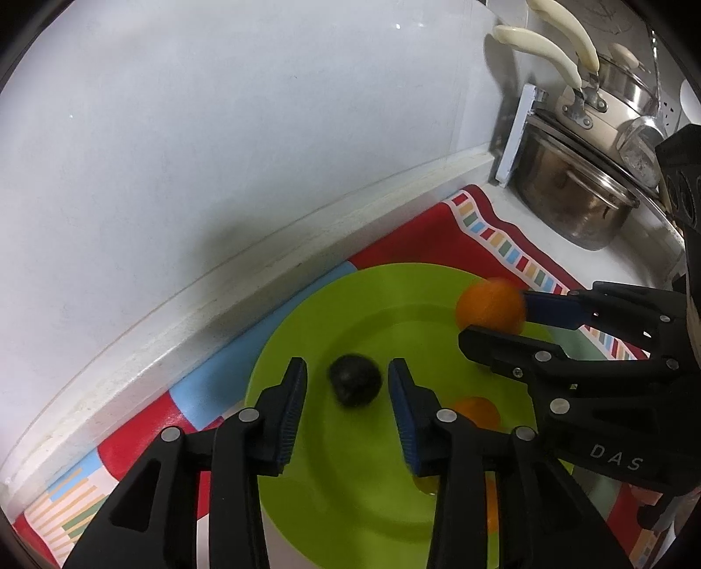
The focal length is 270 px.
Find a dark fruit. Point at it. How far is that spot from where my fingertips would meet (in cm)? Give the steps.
Where the fingertips would meet: pixel (346, 367), depth ≈ 13.1 cm
Dark fruit: pixel (354, 376), depth ≈ 14.4 cm
Ahead = object depth − fingertip depth = 14.4 − 13.1 = 1.3 cm
Right of the fingertips ≈ 0.4 cm
Down from the fingertips ≈ 0.9 cm
Distance = √(ahead² + right² + down²) = √(1.3² + 0.4² + 0.9²) = 1.6 cm
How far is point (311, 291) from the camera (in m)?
0.182
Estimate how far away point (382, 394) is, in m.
0.154
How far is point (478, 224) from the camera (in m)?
0.252
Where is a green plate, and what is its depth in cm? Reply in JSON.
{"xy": [346, 502], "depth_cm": 11.3}
